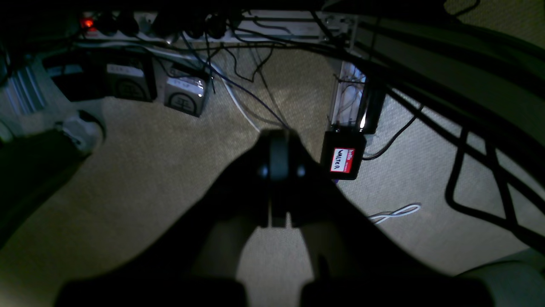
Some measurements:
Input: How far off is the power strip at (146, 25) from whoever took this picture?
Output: 0.434 meters from the camera.
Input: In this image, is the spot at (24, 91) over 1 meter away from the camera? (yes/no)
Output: No.
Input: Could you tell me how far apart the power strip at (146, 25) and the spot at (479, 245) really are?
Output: My estimate is 1.250 meters.
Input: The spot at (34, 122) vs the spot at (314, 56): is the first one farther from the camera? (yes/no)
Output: Yes.
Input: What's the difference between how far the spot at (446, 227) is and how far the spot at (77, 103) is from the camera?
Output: Looks like 0.229 meters.
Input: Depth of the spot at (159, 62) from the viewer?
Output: Depth: 0.539 meters.
